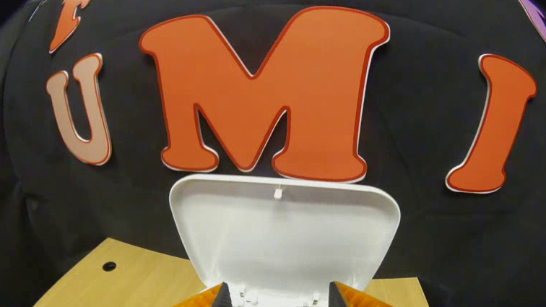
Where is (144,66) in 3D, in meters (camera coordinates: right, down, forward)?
(-0.197, -0.162, 0.295)

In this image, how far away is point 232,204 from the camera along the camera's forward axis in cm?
16.3

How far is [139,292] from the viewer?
413 mm

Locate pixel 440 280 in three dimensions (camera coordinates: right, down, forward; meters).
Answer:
(0.484, 0.386, 0.430)

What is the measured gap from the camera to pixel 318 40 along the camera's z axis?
9.90 inches

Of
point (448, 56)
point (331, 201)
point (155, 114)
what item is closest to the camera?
point (331, 201)

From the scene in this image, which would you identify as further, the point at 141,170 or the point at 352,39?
the point at 141,170

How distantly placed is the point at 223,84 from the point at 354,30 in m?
0.187

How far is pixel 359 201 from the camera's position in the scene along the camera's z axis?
14.5 centimetres

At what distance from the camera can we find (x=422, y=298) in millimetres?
404

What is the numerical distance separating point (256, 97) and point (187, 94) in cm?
10.1

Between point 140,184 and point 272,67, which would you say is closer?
point 272,67

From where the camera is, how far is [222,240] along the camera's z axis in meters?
0.182

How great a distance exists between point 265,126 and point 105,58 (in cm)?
32.6

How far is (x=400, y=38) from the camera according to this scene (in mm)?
233

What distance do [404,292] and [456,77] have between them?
0.595m

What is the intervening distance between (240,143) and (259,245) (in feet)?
0.593

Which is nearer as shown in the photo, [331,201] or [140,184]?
[331,201]

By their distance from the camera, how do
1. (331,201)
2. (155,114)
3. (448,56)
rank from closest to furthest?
(331,201) < (448,56) < (155,114)

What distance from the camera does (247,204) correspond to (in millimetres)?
161

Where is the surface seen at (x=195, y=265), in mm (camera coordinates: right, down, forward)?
(-82, 128, 202)

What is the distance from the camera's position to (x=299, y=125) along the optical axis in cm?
29.9

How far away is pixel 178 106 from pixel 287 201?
0.814 ft
